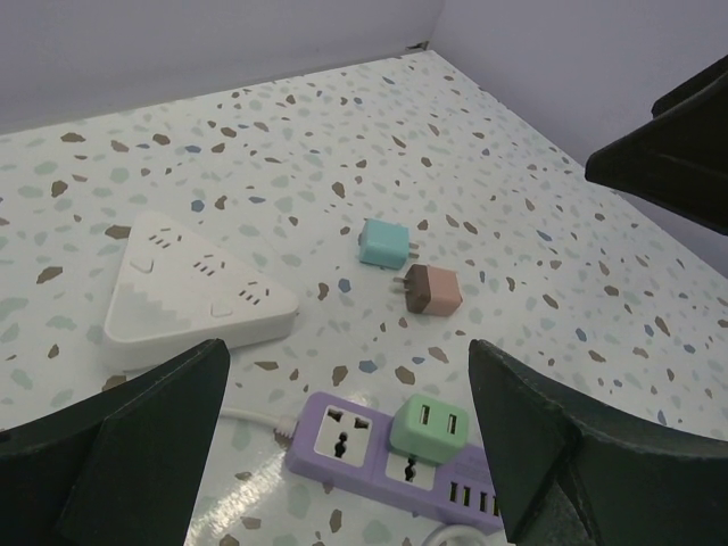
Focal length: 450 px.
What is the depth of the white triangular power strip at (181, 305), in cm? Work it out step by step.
Real size ≈ 12.3 cm
Endpoints: (115, 286), (284, 335)
Apparent size = sqrt((284 - 115)^2 + (335 - 286)^2) = 176 px
Distance from the camera = focal length * real size / apparent size = 450 * 12.3 / 176 = 31.4 cm
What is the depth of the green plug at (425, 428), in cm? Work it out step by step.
Real size ≈ 4.5 cm
Endpoints: (395, 418), (466, 442)
Apparent size = sqrt((466 - 395)^2 + (442 - 418)^2) = 75 px
Distance from the camera = focal length * real size / apparent size = 450 * 4.5 / 75 = 27.0 cm
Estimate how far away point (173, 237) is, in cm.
34.6
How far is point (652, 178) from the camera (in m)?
0.20
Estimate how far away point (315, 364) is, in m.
0.35
